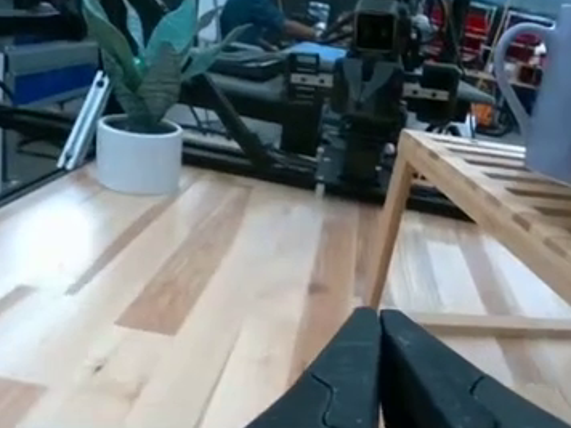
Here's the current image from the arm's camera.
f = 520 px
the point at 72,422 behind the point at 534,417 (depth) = 25.3 cm
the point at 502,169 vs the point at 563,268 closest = the point at 563,268
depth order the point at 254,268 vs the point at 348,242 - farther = the point at 348,242
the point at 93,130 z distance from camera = 76.9 cm
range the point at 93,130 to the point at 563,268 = 69.6 cm
